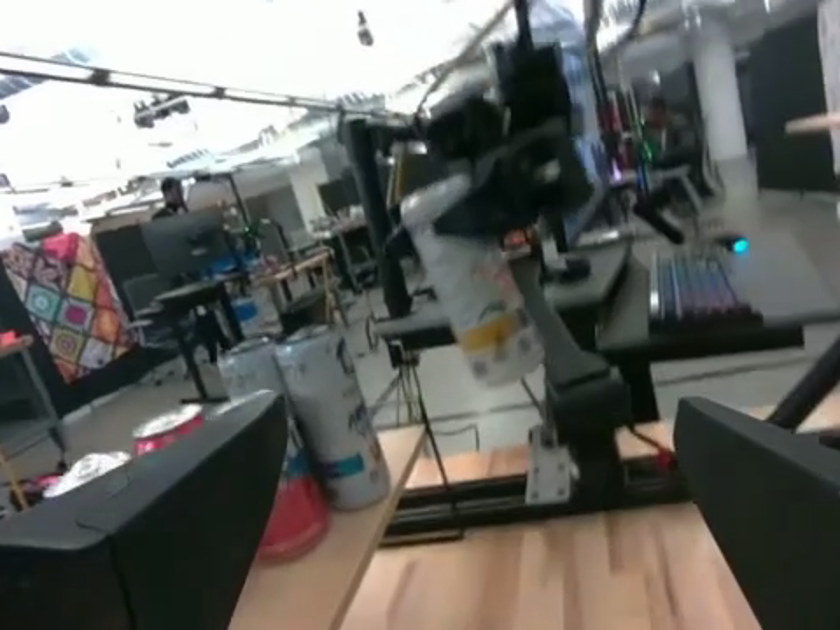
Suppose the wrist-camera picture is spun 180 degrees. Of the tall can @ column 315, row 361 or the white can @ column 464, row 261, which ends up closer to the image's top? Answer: The tall can.
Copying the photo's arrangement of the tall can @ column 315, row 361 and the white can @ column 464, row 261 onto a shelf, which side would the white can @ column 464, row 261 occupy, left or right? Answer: Right.
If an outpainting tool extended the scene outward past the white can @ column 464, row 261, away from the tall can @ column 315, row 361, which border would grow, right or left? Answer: Right.
